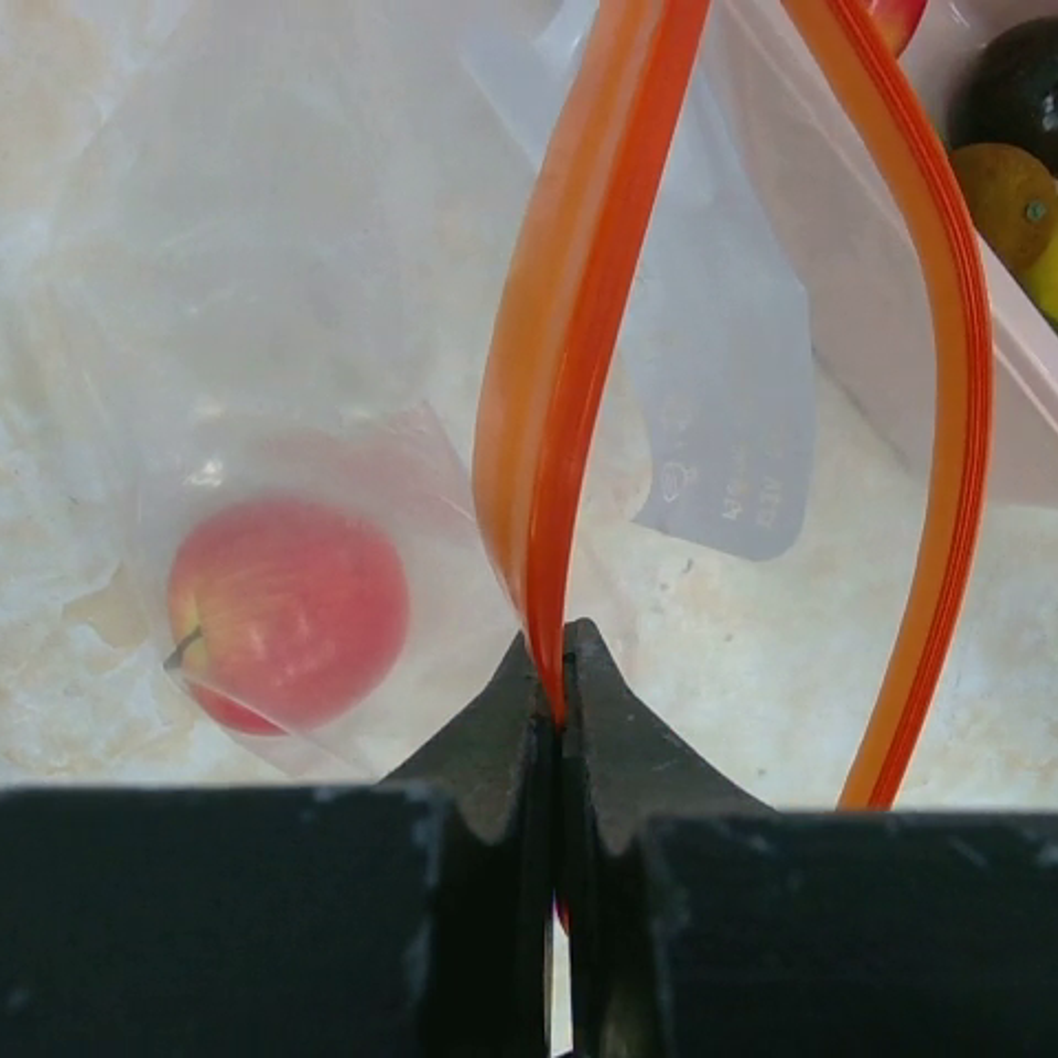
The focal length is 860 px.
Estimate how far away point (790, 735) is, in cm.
39.0
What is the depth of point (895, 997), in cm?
3.0
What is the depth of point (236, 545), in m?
0.33
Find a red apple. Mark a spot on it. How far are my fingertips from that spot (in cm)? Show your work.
Where the fingertips would meet: pixel (563, 641), depth ≈ 14.9 cm
Red apple: pixel (289, 589), depth ≈ 32.9 cm
Ahead = object depth − fingertip depth = 32.9 − 14.9 = 18.0 cm
Right of the fingertips ≈ -10.3 cm
Down from the fingertips ≈ 0.4 cm
Straight-line distance = √(ahead² + right² + down²) = √(18.0² + (-10.3)² + 0.4²) = 20.7 cm
